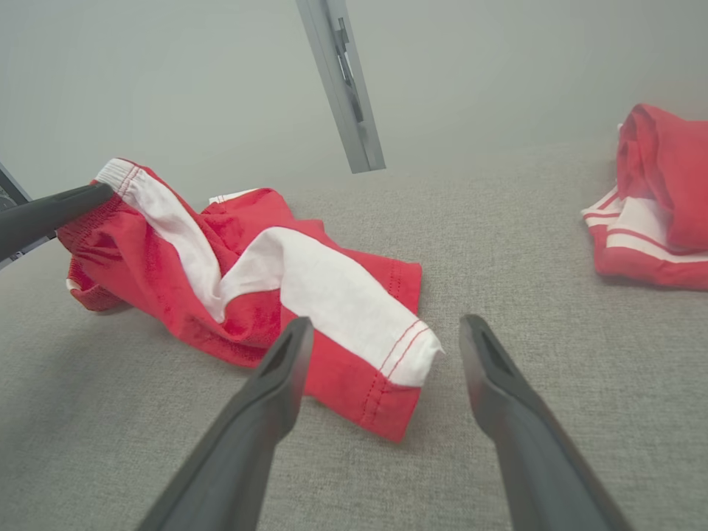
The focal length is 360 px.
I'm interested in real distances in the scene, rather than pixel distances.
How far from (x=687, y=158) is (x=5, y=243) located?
35.9 centimetres

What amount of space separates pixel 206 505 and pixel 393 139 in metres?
0.67

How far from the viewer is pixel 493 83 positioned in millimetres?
546

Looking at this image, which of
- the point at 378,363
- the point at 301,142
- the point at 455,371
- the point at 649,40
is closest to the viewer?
the point at 378,363

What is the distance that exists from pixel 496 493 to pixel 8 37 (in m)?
1.09

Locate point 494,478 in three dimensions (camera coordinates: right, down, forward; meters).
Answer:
(0.052, 0.079, 0.130)

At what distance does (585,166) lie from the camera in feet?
0.91

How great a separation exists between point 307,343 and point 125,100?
877 mm

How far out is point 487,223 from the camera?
24.5cm

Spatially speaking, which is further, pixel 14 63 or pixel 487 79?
pixel 14 63

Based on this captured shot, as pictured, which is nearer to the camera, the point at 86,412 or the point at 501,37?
the point at 86,412

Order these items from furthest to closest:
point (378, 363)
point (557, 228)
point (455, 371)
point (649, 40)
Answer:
point (649, 40)
point (557, 228)
point (455, 371)
point (378, 363)

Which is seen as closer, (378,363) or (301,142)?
(378,363)

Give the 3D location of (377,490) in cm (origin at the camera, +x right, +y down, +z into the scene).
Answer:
(0.9, 8.8, 14.0)

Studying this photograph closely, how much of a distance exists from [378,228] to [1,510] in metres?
0.28

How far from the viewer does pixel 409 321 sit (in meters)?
0.13

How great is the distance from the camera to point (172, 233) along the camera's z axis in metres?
0.21

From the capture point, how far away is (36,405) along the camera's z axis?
0.808ft

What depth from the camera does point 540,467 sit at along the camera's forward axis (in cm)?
6.0

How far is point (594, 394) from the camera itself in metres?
0.14

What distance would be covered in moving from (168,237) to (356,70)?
1.667 feet

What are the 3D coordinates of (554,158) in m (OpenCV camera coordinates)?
(0.175, -0.093, 0.303)

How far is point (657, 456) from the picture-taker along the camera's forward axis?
0.12 meters
